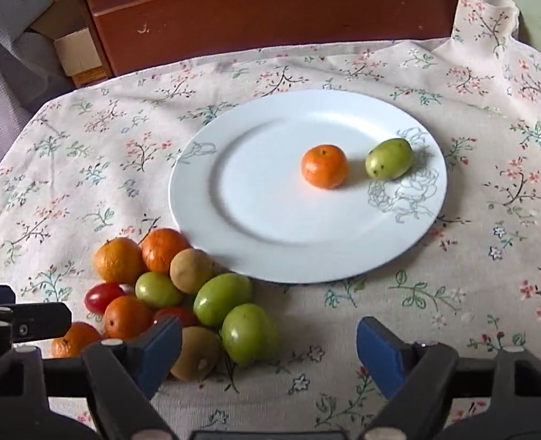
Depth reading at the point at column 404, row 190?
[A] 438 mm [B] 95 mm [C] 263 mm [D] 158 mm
[C]
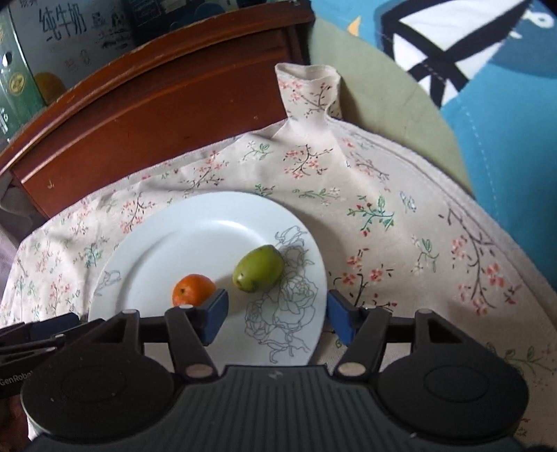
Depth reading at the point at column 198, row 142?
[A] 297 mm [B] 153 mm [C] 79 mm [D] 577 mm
[A]
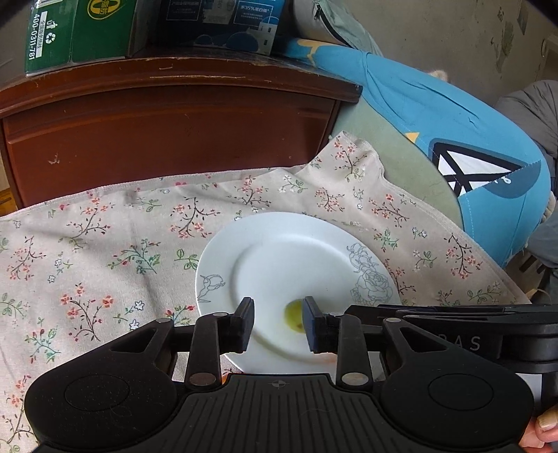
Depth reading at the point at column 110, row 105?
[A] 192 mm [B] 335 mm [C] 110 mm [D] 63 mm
[A]
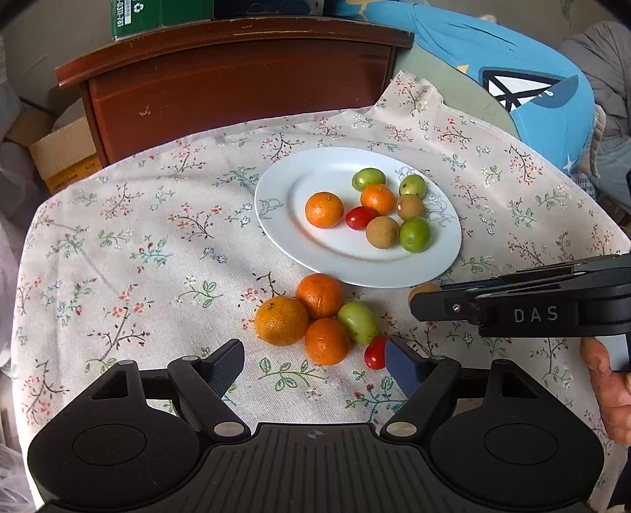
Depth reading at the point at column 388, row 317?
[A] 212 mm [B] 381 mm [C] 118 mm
[A]
